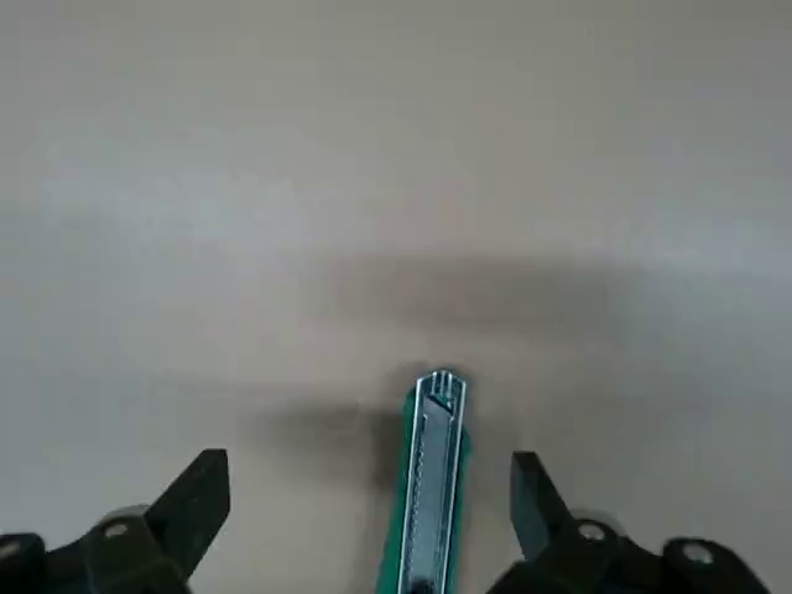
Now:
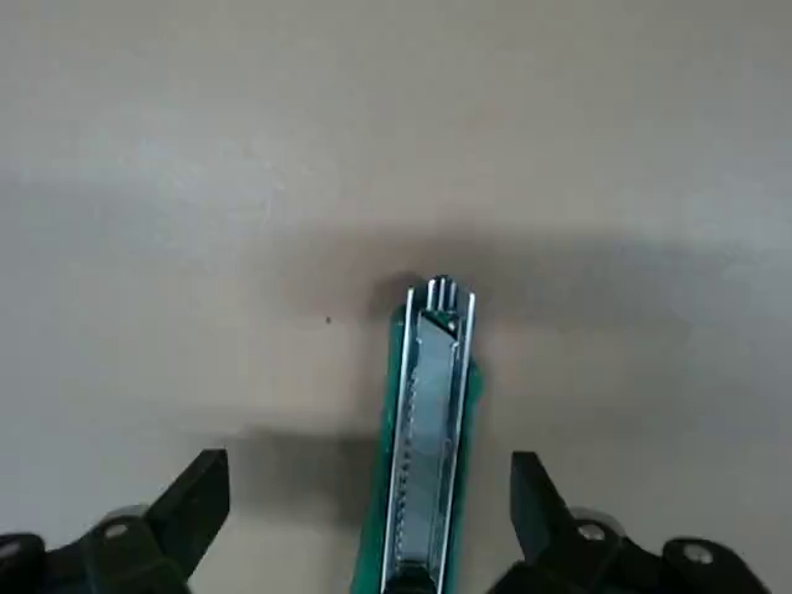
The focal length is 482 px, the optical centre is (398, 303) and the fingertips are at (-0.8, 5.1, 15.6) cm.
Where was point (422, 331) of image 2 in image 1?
[427, 408]
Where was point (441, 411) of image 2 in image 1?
[441, 467]
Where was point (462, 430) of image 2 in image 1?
[456, 484]
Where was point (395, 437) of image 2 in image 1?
[407, 488]
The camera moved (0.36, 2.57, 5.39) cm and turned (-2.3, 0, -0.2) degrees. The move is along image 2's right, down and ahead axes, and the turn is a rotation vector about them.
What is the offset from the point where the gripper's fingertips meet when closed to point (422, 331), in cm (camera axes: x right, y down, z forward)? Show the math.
Match in image 1: (427, 408)
Lens distortion: small
Without the rotation = (427, 408) rotated by (2.3, 0, 0.2) degrees = (426, 388)
Parallax in y = 388 - 331 = 57 px
Pixels from centre = 388 - 303 = 85 px
Depth = (focal length * move down - pixels from centre * move ahead) / parallax = (482 * 2.57 - 85 * 5.39) / 57 = (1238.74 - 458.15) / 57 = 780.59 / 57 = 13.7 cm
Right of the camera = (x - centre x) * depth / focal length = (422 - 398) * 13.7 / 482 = 0.7 cm
Down from the camera = (y - centre y) * depth / focal length = (331 - 303) * 13.7 / 482 = 0.8 cm
From the fingertips = (right, down, depth) - fingertips = (0.7, 0.8, 13.7) - (-0.8, 5.1, 15.6) = (1.5, -4.3, -1.9) cm
Between the fingers? no
